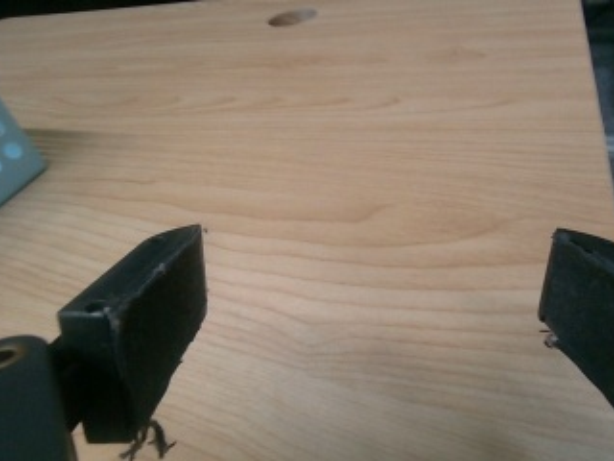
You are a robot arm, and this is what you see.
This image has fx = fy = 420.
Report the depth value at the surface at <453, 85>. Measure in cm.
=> 25.4
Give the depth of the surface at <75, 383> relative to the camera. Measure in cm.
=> 6.5
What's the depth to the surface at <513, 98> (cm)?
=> 23.0
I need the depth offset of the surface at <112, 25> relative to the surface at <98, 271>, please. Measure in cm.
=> 33.2
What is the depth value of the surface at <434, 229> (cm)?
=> 17.1
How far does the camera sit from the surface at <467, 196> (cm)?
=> 18.1
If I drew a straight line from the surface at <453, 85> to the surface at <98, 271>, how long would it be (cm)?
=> 22.4
